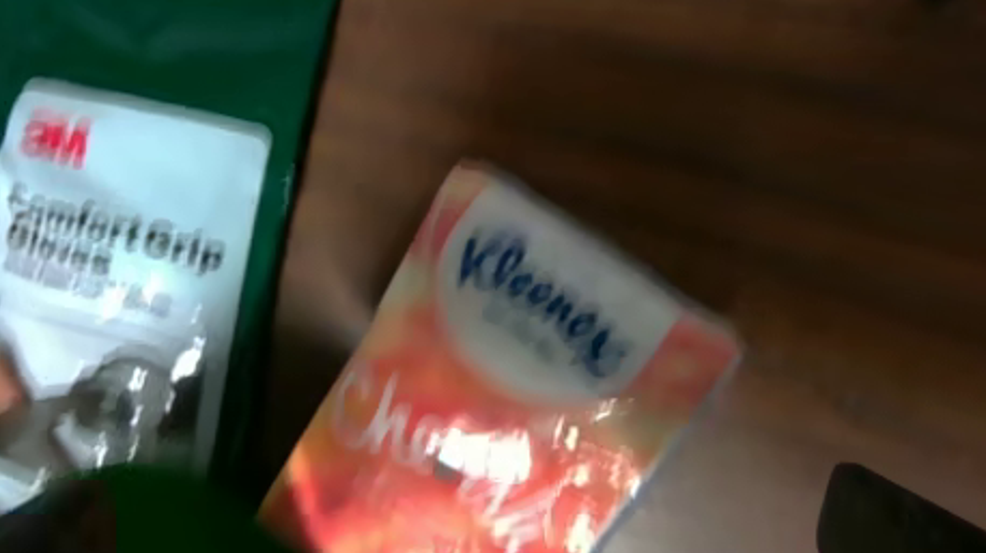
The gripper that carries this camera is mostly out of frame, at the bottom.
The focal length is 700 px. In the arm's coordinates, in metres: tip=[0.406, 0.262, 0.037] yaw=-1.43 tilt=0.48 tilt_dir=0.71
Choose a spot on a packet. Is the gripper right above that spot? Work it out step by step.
Packet: at (534, 371)
Spot straight below the gripper: (482, 494)
Gap right in the picture ~ 0.009 m
Gap up in the picture ~ 0.020 m
Picture right, in the arm's axes = (cos(yaw), sin(yaw)) = (cos(-1.43), sin(-1.43)) = (0.140, -0.990)
Picture up, in the arm's axes = (-sin(yaw), cos(yaw)) = (0.990, 0.140)
Move = gap right * picture right + gap up * picture up = 0.009 * (0.140, -0.990) + 0.020 * (0.990, 0.140) = (0.021, -0.006) m
Target = tip + move = (0.406, 0.262) + (0.021, -0.006) = (0.427, 0.256) m
Length of the move = sqrt(0.021**2 + (-0.006)**2) = 0.022 m
Lined up (within 0.02 m)? 0.022 >= 0.02, so no
